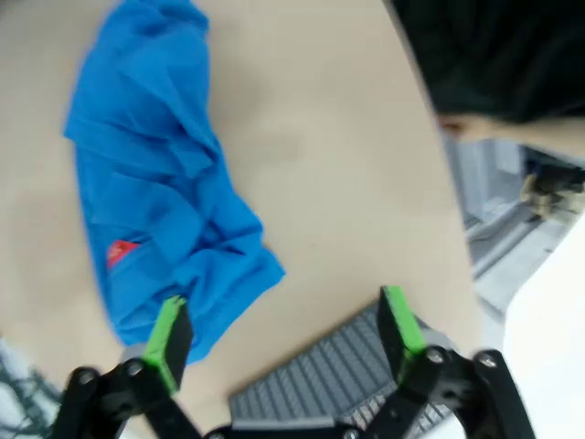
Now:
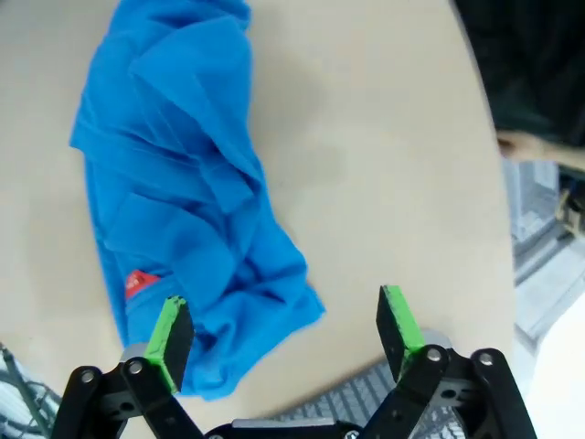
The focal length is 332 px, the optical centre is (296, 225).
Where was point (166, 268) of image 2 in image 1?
[144, 234]
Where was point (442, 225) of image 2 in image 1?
[385, 194]
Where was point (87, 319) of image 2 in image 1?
[75, 294]
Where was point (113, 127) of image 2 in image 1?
[99, 118]
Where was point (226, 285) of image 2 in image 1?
[194, 243]
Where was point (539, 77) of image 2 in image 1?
[475, 60]
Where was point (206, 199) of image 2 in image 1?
[176, 172]
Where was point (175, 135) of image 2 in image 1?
[150, 122]
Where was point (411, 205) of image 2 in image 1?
[354, 176]
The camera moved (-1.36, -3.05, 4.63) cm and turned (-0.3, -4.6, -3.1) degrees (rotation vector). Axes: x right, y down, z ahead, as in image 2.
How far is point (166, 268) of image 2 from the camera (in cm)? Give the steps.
Same point in image 1: (144, 234)
Lens distortion: too large to triangulate
Depth by eye ≈ 22.5 cm
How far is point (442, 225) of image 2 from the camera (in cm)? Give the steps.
Same point in image 1: (385, 194)
Lens distortion: too large to triangulate
Depth by eye ≈ 30.6 cm
